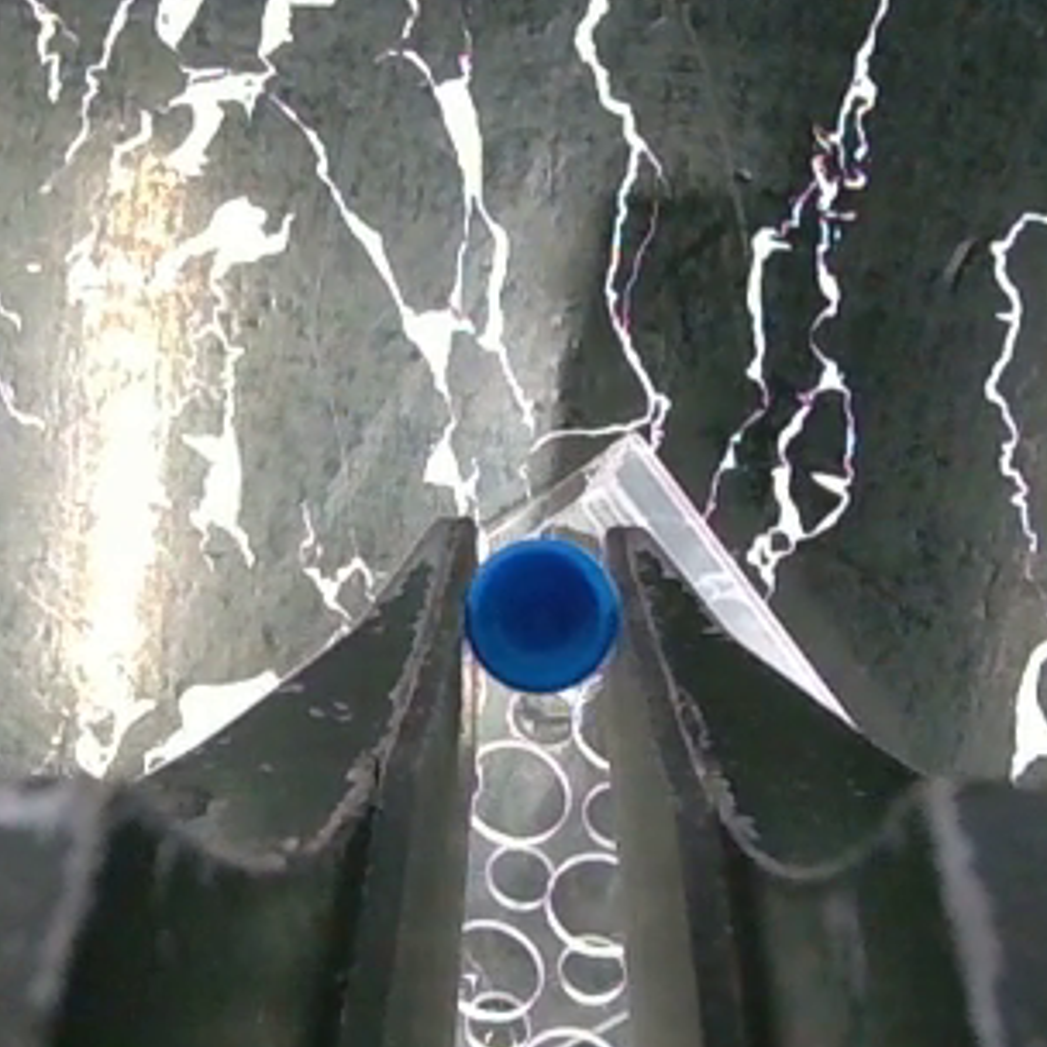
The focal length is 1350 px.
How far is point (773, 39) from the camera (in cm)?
19.1
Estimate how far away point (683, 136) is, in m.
0.195
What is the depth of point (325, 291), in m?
0.207
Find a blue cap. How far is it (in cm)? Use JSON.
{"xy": [545, 600], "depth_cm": 12.0}
